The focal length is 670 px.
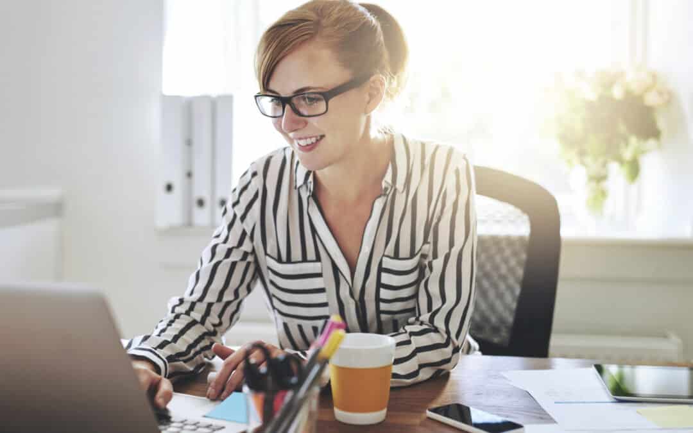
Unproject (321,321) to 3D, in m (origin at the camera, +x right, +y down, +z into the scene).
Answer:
(-0.05, 0.20, 1.26)

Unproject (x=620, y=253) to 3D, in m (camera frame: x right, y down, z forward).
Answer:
(0.86, 0.12, 2.13)

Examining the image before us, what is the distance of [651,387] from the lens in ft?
2.99

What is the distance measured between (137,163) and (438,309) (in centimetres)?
148

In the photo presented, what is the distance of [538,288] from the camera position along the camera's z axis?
131 centimetres

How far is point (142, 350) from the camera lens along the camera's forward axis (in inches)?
37.3

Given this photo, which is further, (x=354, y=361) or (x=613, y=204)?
(x=613, y=204)

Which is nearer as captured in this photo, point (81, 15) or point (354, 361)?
point (354, 361)

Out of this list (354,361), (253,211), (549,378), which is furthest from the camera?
(253,211)

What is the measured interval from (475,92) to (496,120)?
5.0 inches

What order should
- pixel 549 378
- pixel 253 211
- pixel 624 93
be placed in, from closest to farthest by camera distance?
pixel 549 378 < pixel 253 211 < pixel 624 93

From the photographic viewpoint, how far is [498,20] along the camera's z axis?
96.0 inches

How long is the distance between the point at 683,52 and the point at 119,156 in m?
1.90

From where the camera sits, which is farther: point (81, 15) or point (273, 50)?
point (81, 15)

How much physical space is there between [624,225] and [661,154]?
0.28 m

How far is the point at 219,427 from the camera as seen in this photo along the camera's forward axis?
0.75 m

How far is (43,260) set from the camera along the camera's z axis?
2.23m

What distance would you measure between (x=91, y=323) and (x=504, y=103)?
2.13 meters

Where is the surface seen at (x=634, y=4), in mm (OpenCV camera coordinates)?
(1020, -749, 2387)

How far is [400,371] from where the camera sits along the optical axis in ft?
3.13

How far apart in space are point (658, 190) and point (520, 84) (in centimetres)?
60

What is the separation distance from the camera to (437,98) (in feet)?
8.15

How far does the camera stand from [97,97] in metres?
2.28
